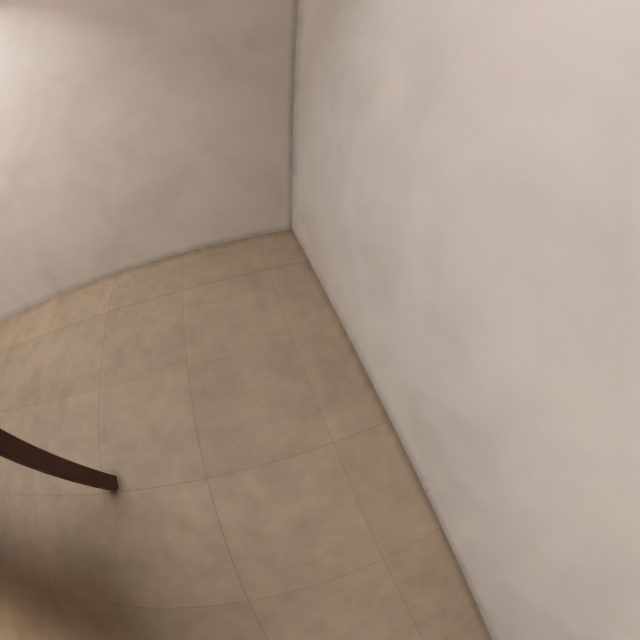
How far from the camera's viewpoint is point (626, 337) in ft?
0.67

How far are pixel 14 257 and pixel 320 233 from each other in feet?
6.59

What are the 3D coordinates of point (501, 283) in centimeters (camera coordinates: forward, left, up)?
(42.3, -33.1, 6.7)

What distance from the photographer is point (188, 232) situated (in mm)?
1500

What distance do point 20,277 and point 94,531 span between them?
167.8 centimetres

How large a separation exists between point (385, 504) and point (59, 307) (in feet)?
7.12

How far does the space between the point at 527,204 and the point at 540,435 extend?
41.6cm

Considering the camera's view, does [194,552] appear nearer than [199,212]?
Yes

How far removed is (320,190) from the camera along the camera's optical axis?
3.721 feet

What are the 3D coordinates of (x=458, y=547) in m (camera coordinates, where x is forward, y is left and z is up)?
(0.656, -0.496, -0.815)

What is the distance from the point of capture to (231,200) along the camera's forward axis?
1.46m

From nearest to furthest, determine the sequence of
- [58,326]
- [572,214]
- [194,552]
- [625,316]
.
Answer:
[625,316] < [572,214] < [194,552] < [58,326]

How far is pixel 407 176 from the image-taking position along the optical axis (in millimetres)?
584

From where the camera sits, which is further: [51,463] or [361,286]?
[361,286]

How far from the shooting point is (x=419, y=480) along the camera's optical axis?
34.66 inches

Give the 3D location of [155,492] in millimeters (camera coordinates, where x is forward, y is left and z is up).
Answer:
(771, 627, -657)

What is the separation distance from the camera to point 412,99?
1.499 ft

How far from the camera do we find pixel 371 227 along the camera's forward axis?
0.82 meters

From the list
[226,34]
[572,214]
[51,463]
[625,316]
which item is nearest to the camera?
[625,316]

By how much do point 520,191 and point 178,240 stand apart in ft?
5.62

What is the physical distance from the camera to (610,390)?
0.23 metres

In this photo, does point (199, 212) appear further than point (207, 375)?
Yes

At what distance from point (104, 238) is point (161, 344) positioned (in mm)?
814
